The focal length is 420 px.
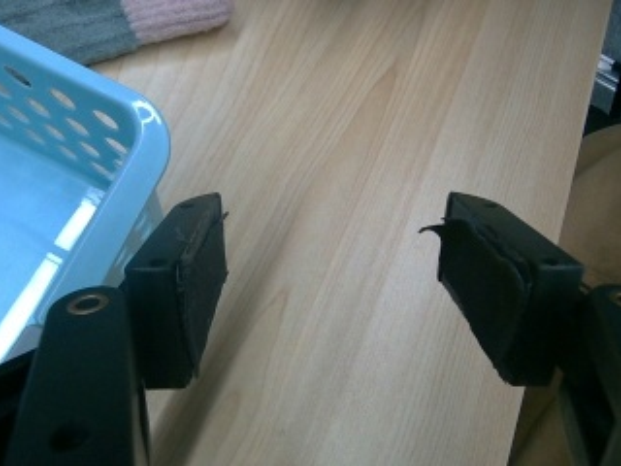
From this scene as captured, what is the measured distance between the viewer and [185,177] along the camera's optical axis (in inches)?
7.92

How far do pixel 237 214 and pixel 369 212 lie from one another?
66 mm

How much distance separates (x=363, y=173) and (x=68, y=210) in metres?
0.141

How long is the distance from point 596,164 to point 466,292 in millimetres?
249

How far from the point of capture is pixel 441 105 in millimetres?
241

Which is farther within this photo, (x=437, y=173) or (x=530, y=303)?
(x=437, y=173)

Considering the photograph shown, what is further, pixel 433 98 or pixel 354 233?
pixel 433 98

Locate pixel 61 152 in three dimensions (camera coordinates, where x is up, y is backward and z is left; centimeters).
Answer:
(3.4, -17.4, 10.4)

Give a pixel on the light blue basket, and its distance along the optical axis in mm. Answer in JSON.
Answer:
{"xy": [117, 107], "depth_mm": 120}

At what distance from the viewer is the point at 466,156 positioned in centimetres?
23.4

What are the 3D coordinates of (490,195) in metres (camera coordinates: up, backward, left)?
(0.021, -0.230, -0.098)

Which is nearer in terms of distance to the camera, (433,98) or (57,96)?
(57,96)

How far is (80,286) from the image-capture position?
0.339 feet

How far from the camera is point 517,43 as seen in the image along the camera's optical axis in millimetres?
265

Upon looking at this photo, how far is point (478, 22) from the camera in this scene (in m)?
0.265

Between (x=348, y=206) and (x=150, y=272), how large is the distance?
14.8cm

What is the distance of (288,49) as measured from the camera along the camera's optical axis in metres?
0.233

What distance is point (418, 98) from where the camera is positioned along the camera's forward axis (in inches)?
9.43
